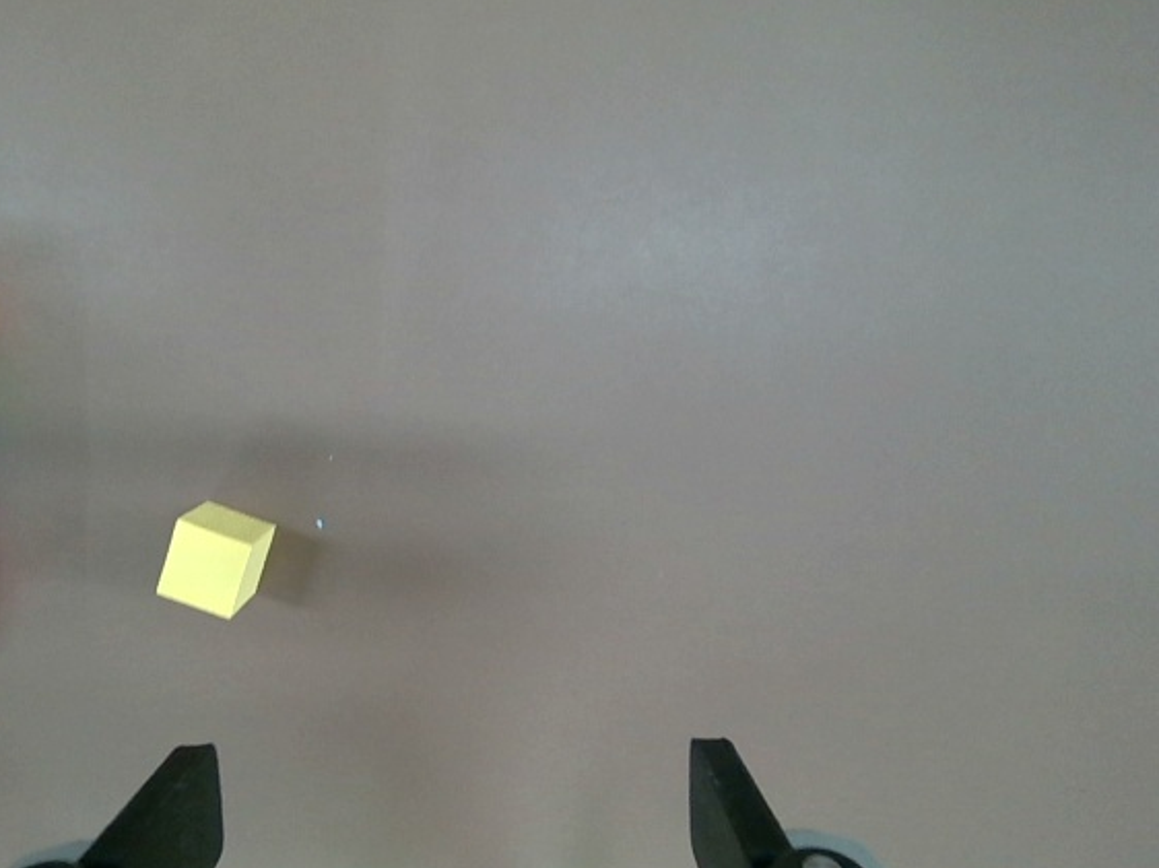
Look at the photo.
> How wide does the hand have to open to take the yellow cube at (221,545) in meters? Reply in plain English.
The yellow cube at (221,545) is approximately 0.072 m in width.
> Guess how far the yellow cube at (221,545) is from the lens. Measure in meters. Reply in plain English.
The camera is separated from the yellow cube at (221,545) by 0.594 m.
